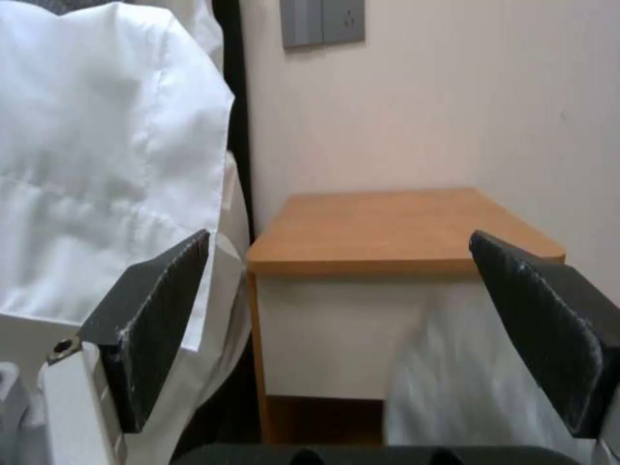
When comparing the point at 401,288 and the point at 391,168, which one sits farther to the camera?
the point at 391,168

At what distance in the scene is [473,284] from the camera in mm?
375

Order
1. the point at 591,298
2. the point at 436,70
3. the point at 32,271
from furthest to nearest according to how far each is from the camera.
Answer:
the point at 436,70
the point at 32,271
the point at 591,298

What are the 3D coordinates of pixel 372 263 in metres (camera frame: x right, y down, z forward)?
(0.073, 0.028, 0.371)

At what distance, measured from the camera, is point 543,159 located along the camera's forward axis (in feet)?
2.09

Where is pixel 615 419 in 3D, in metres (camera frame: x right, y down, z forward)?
(0.064, 0.030, 0.065)

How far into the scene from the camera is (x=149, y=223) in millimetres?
156

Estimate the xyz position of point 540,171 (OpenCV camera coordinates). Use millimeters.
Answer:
(478, -93, 643)

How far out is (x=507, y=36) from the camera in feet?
1.98

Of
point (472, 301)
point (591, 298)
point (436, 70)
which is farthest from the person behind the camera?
point (436, 70)

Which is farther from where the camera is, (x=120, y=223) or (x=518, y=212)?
(x=518, y=212)

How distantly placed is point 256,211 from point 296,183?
110mm

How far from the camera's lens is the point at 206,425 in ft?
1.36

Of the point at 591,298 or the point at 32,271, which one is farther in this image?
the point at 32,271

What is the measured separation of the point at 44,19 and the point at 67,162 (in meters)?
0.05

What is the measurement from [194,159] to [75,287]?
71mm

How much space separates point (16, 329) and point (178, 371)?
131mm

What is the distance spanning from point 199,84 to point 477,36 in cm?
64.0

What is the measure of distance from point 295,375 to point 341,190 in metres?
0.35

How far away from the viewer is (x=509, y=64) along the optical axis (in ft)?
2.01

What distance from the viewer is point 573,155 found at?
0.63m

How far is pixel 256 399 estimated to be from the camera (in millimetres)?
503

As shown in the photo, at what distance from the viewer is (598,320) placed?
0.236 ft
